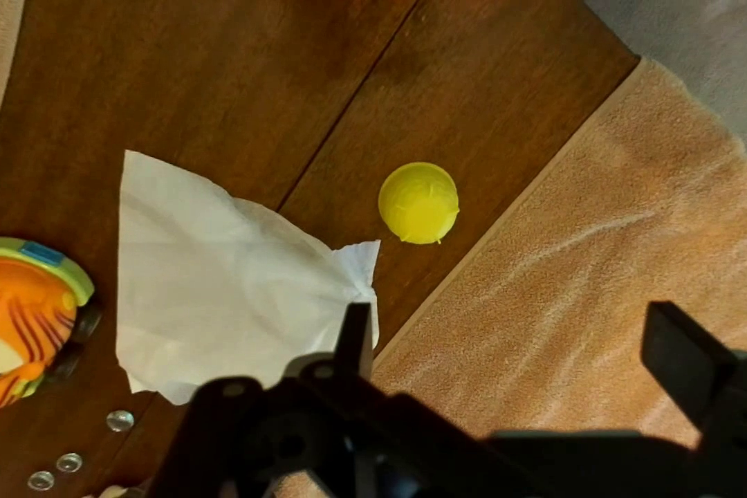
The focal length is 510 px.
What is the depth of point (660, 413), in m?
0.529
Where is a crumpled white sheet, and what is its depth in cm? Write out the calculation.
Pixel: (230, 276)
Edges: (117, 277), (371, 283)
Span in the image = sqrt((371 - 117)^2 + (283 - 277)^2) = 254 px
Physical span ≈ 18.3 cm
Distance = focal length * physical span / span in the image = 510 * 18.3 / 254 = 36.7 cm
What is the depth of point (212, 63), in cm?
31.6
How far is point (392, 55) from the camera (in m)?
0.330
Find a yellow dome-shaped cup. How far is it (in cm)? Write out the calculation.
Pixel: (418, 203)
Edges: (418, 162), (418, 244)
Span in the image = 244 - 162 = 82 px
Physical span ≈ 5.9 cm
Distance = focal length * physical span / span in the image = 510 * 5.9 / 82 = 36.7 cm
